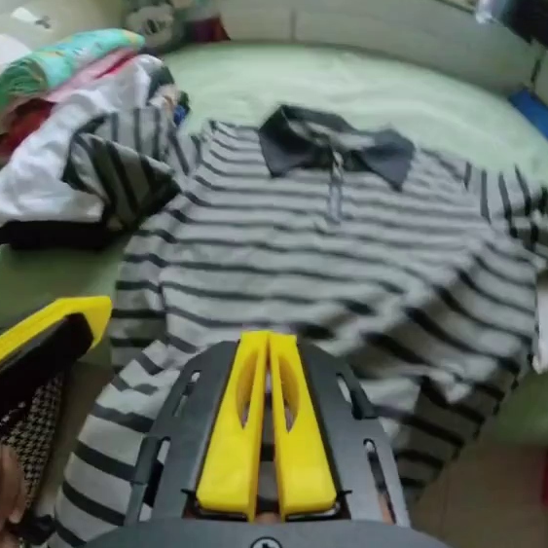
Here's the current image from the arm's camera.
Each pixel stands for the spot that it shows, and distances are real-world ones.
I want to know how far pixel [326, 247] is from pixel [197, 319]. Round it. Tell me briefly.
approx 17 centimeters
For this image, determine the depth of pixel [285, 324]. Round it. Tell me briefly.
Close to 26 centimeters.
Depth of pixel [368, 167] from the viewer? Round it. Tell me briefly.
42 centimeters.
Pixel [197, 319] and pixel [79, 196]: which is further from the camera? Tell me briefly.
I think pixel [79, 196].
